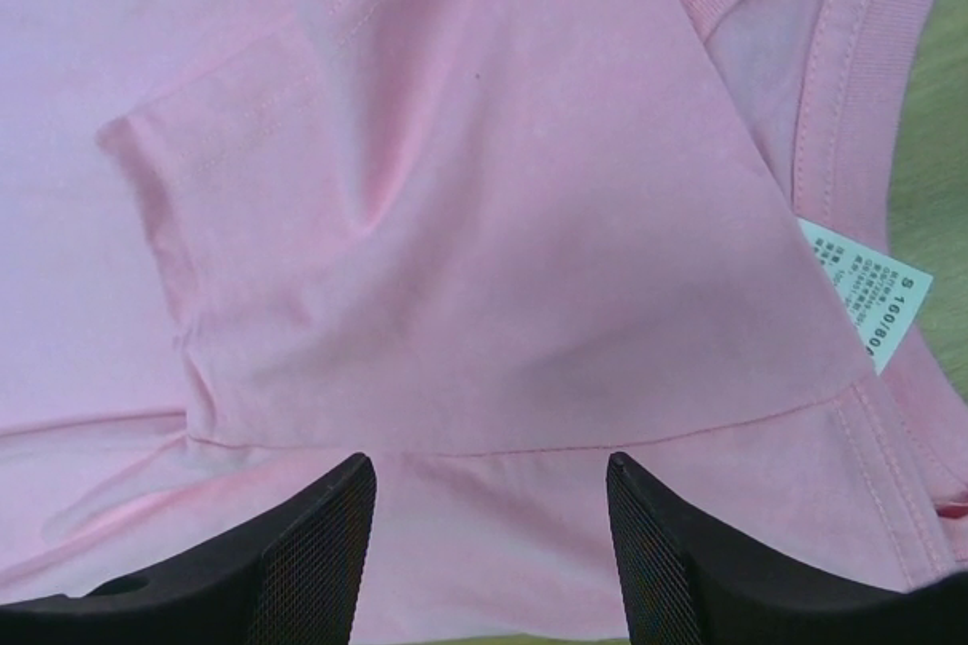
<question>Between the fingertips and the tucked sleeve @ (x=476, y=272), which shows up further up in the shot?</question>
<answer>the tucked sleeve @ (x=476, y=272)</answer>
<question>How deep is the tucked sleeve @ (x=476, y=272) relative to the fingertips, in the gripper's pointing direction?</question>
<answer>7.0 cm</answer>
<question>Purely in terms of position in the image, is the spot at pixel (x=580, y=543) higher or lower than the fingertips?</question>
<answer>lower</answer>
